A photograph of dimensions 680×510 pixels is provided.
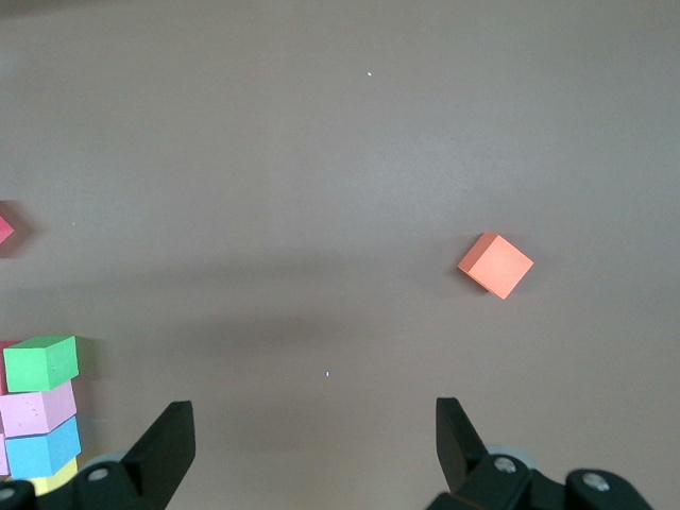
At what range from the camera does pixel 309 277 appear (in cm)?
59.4

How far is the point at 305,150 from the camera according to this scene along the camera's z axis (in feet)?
1.888

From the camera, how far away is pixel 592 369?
594 mm

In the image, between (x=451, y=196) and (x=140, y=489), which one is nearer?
(x=140, y=489)

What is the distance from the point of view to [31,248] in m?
0.603

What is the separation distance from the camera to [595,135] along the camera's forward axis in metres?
0.560

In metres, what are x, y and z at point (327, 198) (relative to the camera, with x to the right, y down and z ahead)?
(-0.021, -0.083, 0.581)

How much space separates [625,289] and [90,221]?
2.548ft

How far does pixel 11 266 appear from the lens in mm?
607

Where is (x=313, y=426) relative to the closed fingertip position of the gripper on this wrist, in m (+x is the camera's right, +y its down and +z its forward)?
(-0.032, 0.196, 0.452)

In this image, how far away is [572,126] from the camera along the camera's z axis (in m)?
0.560

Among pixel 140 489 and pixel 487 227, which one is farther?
pixel 487 227

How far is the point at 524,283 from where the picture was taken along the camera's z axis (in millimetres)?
585

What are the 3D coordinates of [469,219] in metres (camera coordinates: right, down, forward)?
(0.178, -0.053, 0.579)

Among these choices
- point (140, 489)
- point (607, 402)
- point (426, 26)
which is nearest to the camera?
point (140, 489)

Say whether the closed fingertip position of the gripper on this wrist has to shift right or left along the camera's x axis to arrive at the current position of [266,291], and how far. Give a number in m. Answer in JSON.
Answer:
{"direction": "left", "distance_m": 0.100}

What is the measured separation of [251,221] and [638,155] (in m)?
0.545

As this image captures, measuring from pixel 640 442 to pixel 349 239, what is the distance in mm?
524

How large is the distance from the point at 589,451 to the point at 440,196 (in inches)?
17.34

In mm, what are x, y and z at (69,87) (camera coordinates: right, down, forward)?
(-387, -240, 578)

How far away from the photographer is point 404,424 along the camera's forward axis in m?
0.612

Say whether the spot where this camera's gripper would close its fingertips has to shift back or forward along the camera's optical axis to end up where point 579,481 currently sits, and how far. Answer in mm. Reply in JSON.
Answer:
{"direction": "back", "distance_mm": 68}

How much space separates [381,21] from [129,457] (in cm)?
59.0

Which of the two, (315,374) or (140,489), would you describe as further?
(315,374)

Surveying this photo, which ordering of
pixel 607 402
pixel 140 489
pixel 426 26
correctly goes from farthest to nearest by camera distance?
pixel 607 402
pixel 426 26
pixel 140 489

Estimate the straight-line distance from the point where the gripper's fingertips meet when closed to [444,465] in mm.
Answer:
54

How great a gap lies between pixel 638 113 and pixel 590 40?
0.386ft
